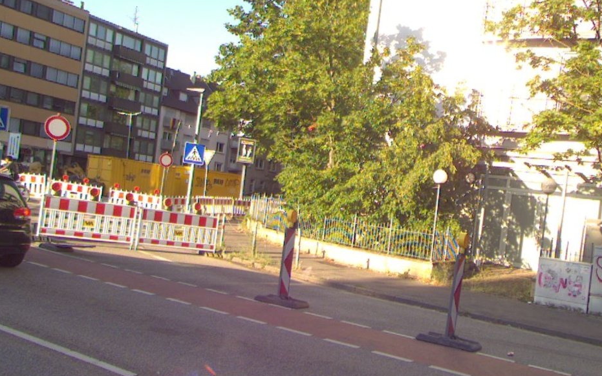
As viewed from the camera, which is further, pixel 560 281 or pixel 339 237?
pixel 339 237

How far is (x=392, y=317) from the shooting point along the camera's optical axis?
10413 millimetres

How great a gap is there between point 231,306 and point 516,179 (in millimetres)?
12914

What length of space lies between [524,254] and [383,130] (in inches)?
232

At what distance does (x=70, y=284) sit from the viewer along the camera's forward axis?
31.9 feet

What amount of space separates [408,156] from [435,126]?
1.19 metres

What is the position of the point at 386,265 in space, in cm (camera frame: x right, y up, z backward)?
(226, -196, -1657)

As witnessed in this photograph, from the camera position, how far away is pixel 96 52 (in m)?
72.5

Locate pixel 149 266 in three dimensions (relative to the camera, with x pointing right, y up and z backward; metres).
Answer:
(-3.07, -1.56, -13.34)

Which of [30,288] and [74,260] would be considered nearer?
[30,288]

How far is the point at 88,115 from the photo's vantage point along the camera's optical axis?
72.1 meters

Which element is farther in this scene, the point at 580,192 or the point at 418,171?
the point at 580,192

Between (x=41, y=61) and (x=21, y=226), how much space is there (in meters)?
62.4

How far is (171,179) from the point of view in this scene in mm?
48977

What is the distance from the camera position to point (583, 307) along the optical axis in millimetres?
12895

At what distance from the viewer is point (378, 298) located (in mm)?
12957

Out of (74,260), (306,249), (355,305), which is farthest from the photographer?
(306,249)

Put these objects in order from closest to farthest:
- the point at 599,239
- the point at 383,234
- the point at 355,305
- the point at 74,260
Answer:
1. the point at 355,305
2. the point at 74,260
3. the point at 599,239
4. the point at 383,234

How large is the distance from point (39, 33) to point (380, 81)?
5391 centimetres

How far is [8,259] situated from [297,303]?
181 inches

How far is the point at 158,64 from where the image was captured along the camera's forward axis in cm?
8009

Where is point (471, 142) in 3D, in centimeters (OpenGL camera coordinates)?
(534, 136, -1952)

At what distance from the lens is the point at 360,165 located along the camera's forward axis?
60.5 feet
